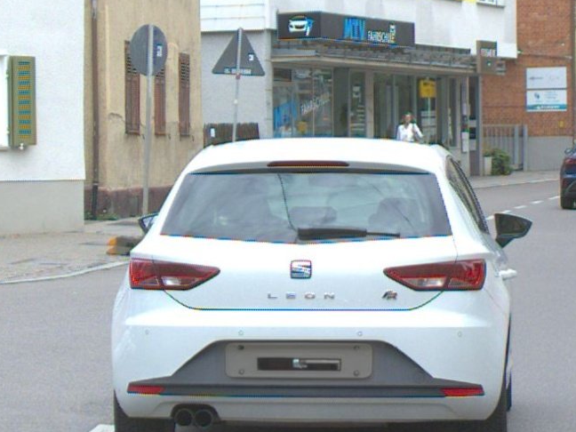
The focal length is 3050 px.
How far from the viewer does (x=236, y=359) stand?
40.9ft

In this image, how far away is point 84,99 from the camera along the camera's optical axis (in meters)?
40.7

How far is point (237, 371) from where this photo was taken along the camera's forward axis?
12.5m

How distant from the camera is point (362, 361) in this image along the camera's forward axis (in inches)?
484

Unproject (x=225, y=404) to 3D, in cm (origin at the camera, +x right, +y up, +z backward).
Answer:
(-26, -77, -1248)

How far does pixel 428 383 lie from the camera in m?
12.4

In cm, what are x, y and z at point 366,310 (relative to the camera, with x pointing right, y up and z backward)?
(32, -38, -1245)

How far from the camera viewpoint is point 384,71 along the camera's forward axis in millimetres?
70735

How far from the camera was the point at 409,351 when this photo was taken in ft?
40.7

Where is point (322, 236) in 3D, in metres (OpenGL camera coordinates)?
(0.14, -0.08, -12.55)

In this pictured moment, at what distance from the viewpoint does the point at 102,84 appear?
4098cm

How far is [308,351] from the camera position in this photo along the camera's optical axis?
12382 mm
